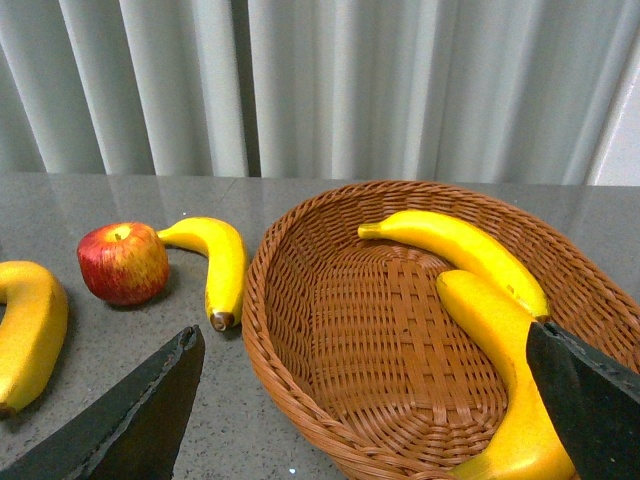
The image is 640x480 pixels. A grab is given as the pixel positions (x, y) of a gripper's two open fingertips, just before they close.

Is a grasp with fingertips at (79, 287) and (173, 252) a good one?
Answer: Yes

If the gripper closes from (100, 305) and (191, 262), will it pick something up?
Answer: No

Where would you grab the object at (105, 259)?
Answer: [[77, 285], [167, 246]]

